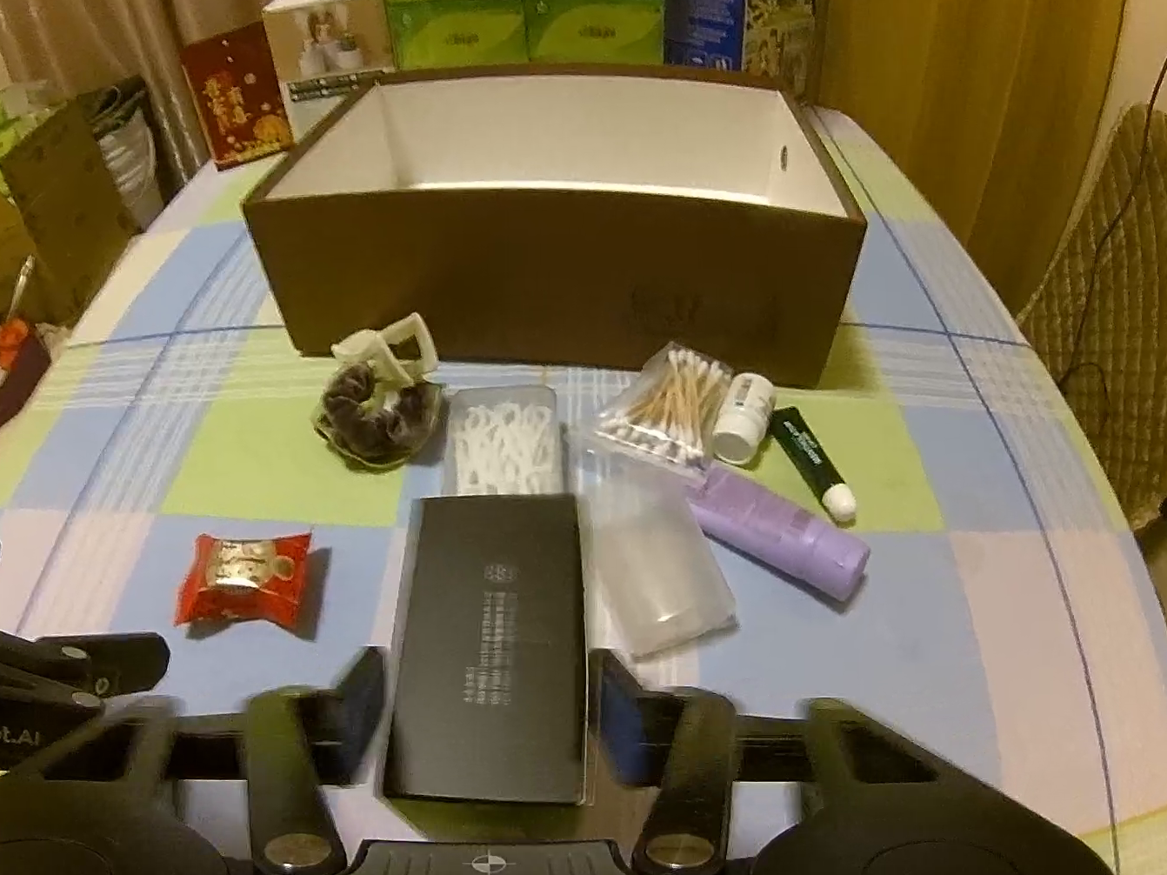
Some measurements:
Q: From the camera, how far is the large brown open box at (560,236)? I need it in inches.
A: 12 in
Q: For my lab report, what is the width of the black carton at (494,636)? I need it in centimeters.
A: 4 cm
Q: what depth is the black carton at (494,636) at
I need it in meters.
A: 0.12 m
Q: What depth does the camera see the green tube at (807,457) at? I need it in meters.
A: 0.31 m
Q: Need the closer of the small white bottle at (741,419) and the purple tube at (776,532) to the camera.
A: The purple tube
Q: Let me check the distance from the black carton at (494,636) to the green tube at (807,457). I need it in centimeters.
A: 25 cm
